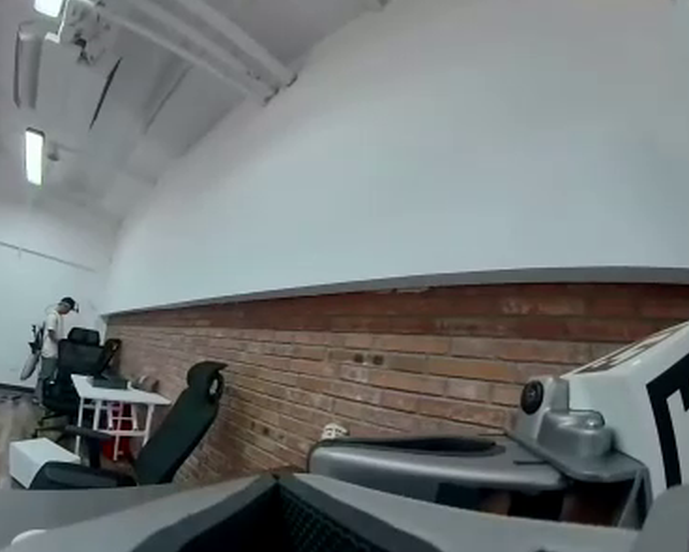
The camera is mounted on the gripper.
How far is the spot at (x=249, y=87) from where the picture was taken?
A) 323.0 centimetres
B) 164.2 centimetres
B
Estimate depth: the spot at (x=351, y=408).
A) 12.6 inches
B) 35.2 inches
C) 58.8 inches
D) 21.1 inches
B
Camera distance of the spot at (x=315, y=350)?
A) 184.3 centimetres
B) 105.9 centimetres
B
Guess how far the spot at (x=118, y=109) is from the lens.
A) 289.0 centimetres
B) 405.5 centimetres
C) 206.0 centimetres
C
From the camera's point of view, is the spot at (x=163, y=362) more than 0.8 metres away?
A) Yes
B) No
A
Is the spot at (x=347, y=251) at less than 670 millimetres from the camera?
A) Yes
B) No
B
